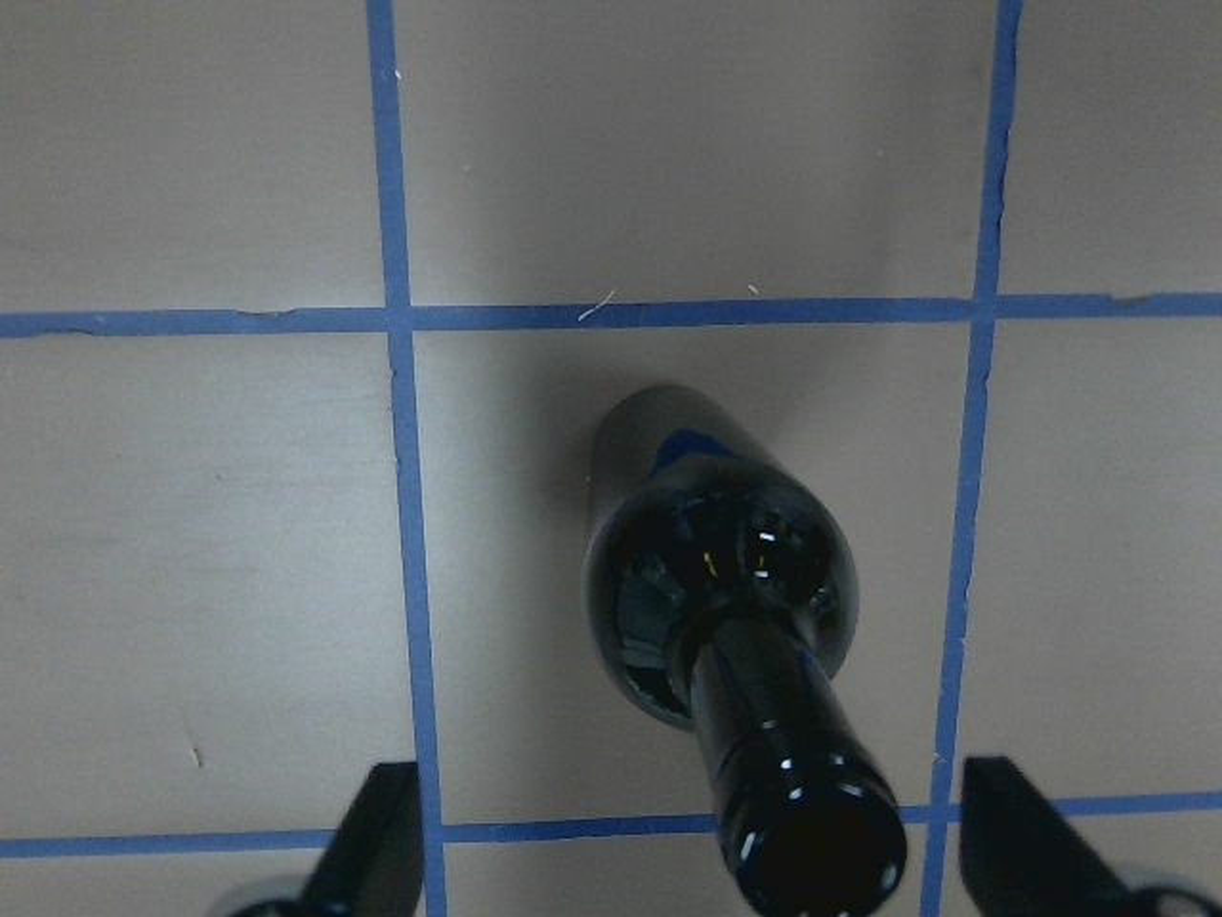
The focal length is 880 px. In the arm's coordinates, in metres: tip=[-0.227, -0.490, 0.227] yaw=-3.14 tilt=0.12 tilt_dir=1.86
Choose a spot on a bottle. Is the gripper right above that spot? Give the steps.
Bottle: at (718, 568)
Where the gripper would land: (667, 691)
Offset right in the picture ~ 0.013 m
Offset up in the picture ~ 0.023 m
Picture right, in the arm's axes = (cos(yaw), sin(yaw)) = (cos(-3.14), sin(-3.14)) = (-1.000, -0.002)
Picture up, in the arm's axes = (-sin(yaw), cos(yaw)) = (0.002, -1.000)
Move = offset right * picture right + offset up * picture up = 0.013 * (-1.000, -0.002) + 0.023 * (0.002, -1.000) = (-0.013, -0.023) m
Target = tip + move = (-0.227, -0.490) + (-0.013, -0.023) = (-0.240, -0.513) m
Distance to move = sqrt((-0.013)**2 + (-0.023)**2) = 0.026 m
Lined up (within 0.02 m)? 0.026 >= 0.02, so no
